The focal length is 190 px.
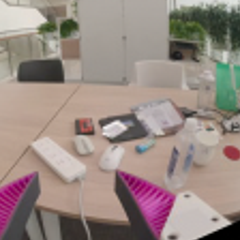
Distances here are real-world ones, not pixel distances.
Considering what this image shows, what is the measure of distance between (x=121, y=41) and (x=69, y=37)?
971 millimetres

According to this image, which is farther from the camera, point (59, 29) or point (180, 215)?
point (59, 29)

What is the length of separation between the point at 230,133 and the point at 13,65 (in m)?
4.900

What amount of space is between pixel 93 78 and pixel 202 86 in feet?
8.485

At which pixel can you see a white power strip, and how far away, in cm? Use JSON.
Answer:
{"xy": [59, 159], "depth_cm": 56.1}

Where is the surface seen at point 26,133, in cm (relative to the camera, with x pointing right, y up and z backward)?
(-38.8, -6.5, -72.0)

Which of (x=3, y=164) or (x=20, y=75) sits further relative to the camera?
(x=20, y=75)

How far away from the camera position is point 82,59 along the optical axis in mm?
3106

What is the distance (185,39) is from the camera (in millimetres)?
2993

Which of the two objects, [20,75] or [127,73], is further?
[127,73]

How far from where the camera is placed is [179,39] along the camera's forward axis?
300.1 cm

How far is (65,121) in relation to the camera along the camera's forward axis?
2.752 feet

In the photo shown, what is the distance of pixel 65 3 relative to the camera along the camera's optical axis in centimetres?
643.1

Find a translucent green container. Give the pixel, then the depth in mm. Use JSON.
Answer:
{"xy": [228, 84], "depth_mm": 923}

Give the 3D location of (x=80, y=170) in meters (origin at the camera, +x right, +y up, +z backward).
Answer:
(-0.112, -0.151, -0.533)

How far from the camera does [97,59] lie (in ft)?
10.187

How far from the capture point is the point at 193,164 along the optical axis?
1.992ft

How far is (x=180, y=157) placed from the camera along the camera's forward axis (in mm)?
458

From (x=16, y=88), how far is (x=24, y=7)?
14.339 ft
